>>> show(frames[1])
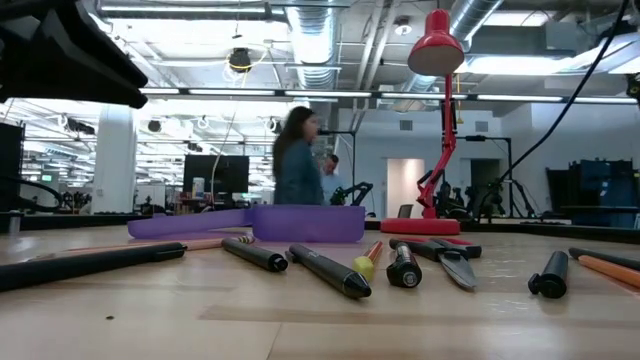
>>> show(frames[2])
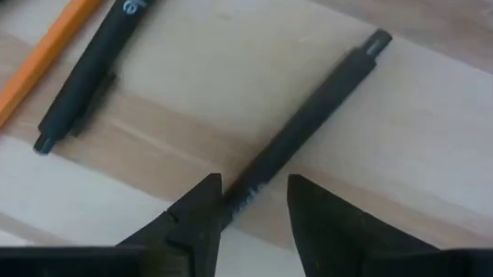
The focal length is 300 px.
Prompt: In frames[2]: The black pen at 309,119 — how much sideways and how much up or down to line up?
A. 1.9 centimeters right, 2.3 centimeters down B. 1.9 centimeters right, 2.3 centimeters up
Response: B.

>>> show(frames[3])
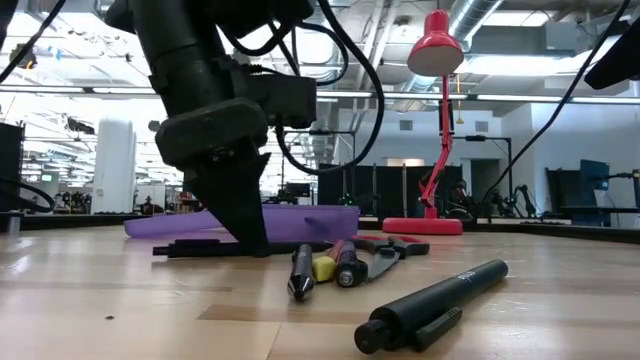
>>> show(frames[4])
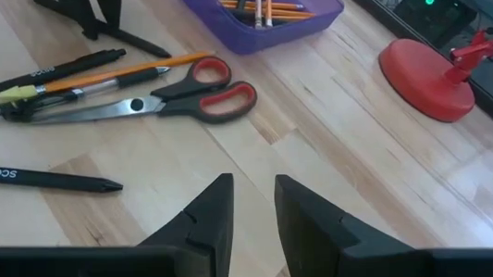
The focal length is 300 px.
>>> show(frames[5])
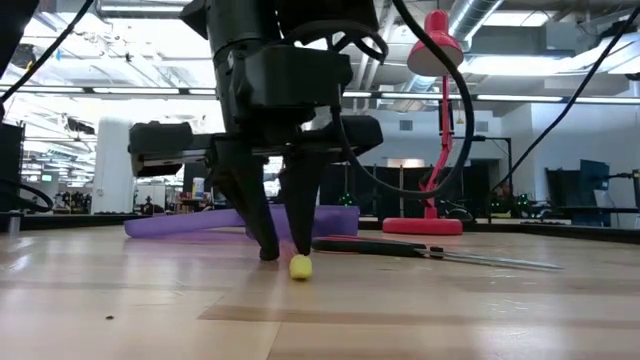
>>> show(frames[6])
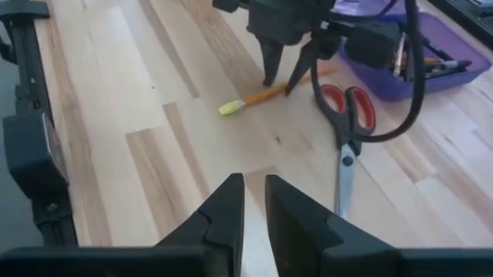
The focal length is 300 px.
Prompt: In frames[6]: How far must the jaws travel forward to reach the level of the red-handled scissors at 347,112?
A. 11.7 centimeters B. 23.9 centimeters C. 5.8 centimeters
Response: B.

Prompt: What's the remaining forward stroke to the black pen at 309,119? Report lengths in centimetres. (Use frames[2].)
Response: 0.8 centimeters

